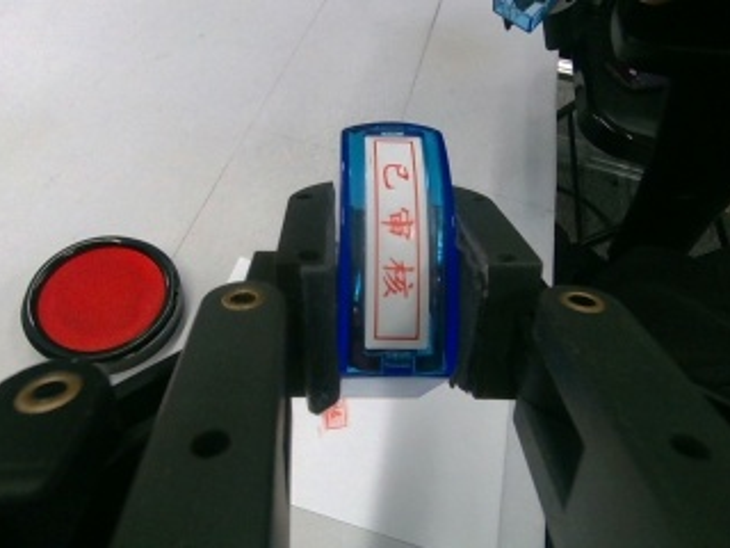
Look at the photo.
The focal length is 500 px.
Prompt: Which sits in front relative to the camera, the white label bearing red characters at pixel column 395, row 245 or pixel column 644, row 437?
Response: Pixel column 644, row 437.

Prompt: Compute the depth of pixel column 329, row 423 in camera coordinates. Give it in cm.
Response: 21.8 cm.

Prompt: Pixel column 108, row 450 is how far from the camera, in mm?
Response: 60 mm.

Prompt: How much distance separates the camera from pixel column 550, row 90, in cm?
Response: 37.9 cm.

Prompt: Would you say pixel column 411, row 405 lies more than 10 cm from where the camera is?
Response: Yes.

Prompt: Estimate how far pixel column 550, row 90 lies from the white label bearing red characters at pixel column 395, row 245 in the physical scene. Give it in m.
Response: 0.339 m.

